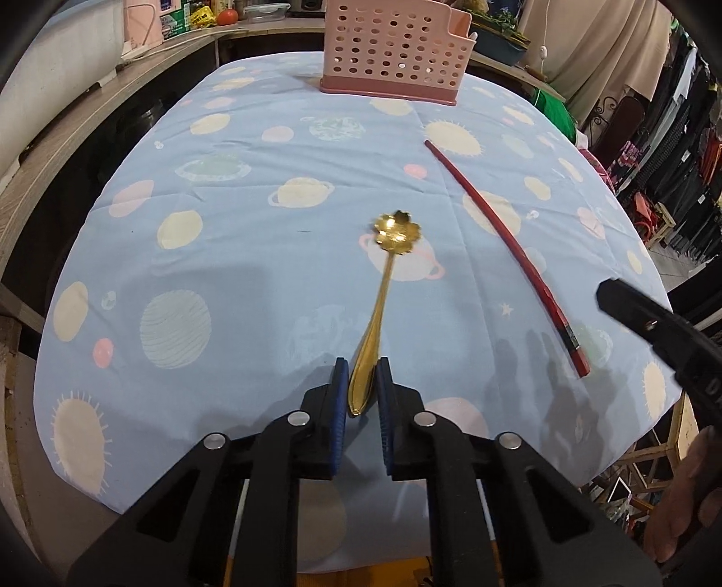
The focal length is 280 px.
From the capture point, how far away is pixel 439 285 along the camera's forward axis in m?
0.159

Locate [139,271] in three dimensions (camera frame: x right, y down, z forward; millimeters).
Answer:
(-143, -14, 136)

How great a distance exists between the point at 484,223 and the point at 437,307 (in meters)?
0.088

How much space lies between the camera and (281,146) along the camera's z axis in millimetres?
207

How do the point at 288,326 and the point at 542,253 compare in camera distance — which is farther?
the point at 542,253

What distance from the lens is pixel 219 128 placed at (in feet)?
0.713

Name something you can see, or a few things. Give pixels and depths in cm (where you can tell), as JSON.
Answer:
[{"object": "gold spoon", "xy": [383, 289], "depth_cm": 15.3}, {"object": "holder", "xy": [393, 50]}, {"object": "chopstick", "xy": [514, 244], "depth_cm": 18.3}, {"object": "blue planet-print tablecloth", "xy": [226, 203], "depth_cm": 16.9}]

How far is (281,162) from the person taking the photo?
19.6cm

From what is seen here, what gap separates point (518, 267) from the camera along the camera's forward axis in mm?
175

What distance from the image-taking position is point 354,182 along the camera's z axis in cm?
19.2

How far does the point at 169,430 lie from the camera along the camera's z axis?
100 millimetres

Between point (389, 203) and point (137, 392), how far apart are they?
0.197 m

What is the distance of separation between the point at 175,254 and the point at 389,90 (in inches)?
12.06

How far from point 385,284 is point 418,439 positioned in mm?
95

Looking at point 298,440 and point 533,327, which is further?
point 533,327

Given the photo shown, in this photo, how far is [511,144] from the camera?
26.8 cm

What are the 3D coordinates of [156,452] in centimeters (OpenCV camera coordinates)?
(-10.2, 8.0, 9.2)

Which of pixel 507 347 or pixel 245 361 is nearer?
pixel 245 361
